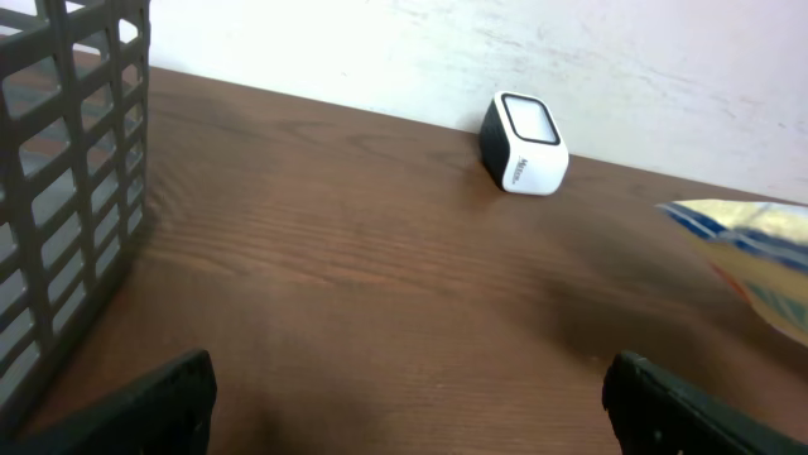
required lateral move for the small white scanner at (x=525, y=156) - right
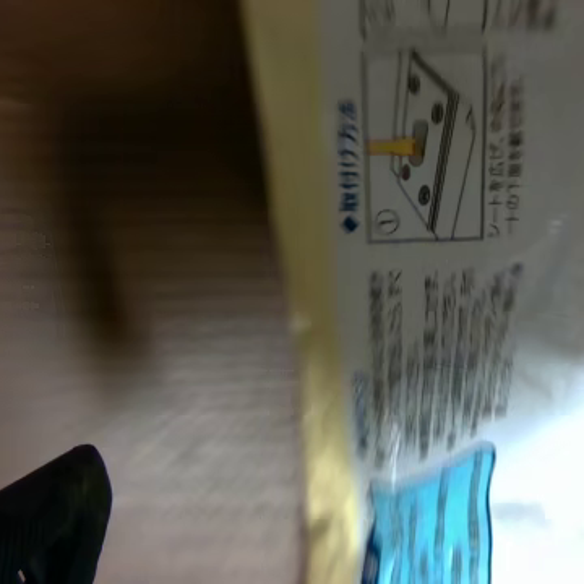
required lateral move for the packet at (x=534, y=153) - right
